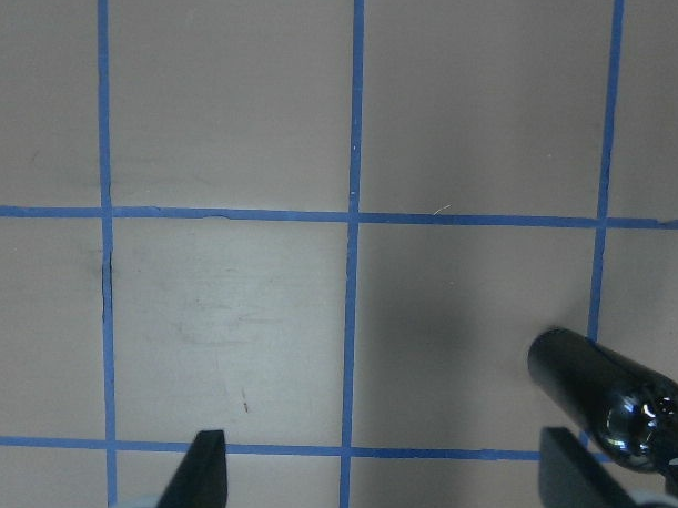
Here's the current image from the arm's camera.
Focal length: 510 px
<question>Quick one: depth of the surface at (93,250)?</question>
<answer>50.8 cm</answer>
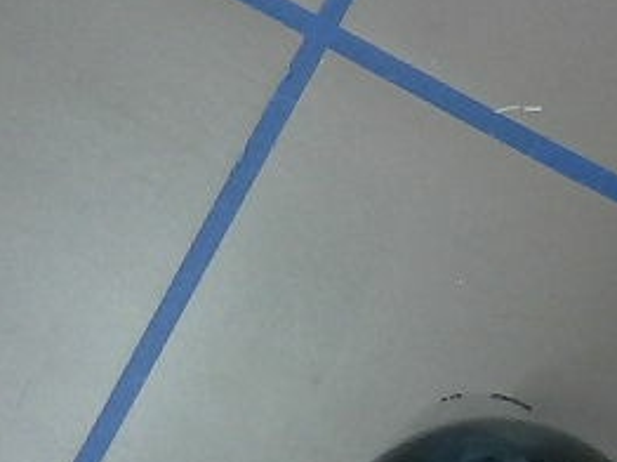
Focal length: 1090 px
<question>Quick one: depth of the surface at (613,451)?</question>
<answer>42.4 cm</answer>
